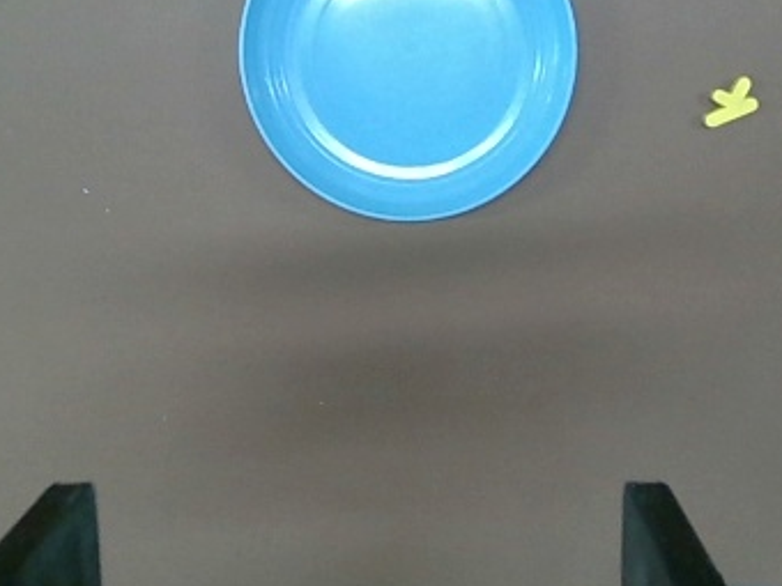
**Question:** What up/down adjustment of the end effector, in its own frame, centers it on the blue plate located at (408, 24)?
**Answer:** 11.5 cm up

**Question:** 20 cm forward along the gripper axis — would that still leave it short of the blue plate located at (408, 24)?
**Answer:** yes

